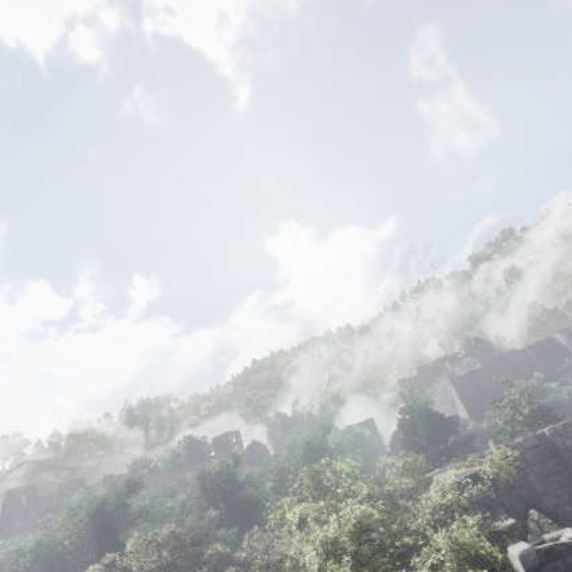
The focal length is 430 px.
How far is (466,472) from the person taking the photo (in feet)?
43.5

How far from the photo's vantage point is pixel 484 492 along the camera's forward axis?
12176mm

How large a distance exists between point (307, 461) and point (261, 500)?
6834mm

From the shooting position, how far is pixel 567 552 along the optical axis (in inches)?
292

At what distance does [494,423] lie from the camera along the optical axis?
5367 centimetres

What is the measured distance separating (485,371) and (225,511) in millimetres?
40946

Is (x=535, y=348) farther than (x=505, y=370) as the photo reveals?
Yes

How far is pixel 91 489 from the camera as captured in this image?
3586 centimetres

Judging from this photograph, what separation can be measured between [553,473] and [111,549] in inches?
1246

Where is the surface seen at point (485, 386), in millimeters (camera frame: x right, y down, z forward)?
(28778, 13971, 63645)

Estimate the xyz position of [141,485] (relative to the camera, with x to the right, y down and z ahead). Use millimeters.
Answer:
(-11766, 15865, 36986)

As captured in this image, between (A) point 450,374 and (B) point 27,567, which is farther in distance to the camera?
(A) point 450,374

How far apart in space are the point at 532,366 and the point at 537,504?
5340 cm

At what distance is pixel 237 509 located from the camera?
44.0 meters

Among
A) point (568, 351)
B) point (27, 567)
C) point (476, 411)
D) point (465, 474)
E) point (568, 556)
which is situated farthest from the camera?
point (568, 351)

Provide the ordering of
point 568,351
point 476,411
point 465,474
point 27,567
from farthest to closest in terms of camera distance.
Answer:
1. point 568,351
2. point 476,411
3. point 27,567
4. point 465,474

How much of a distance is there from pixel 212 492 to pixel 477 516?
38.6 meters

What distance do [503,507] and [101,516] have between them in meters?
32.4

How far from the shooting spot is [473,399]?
209ft

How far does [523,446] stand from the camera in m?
17.1

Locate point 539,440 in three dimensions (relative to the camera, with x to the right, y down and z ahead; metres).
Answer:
(9.67, 5.73, 17.07)

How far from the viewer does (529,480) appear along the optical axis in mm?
16714

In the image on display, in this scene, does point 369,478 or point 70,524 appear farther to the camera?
point 70,524
